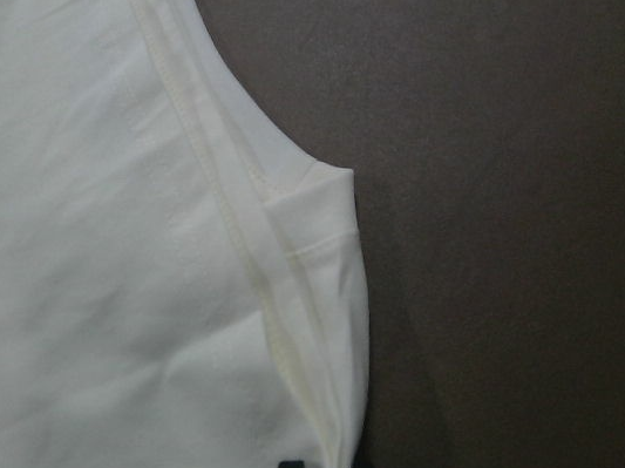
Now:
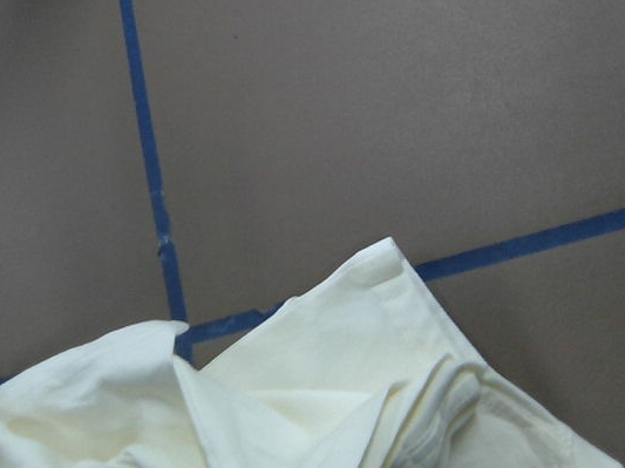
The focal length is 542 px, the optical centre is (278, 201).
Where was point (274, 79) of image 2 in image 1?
out of view
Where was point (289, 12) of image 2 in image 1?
out of view
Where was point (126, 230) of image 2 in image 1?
out of view
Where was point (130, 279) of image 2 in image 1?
out of view
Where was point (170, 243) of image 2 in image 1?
out of view
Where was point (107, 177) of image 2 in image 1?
out of view
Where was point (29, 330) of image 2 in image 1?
out of view
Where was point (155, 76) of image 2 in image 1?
out of view
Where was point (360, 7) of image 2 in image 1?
out of view
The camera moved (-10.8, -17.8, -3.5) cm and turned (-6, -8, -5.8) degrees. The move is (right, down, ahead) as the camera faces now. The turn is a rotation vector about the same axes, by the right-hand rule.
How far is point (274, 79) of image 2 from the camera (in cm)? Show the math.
Same point in image 1: out of view, so can't triangulate
Estimated depth ≈ 34.6 cm
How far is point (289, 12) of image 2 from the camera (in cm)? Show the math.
Same point in image 1: out of view, so can't triangulate
Estimated depth ≈ 35.9 cm
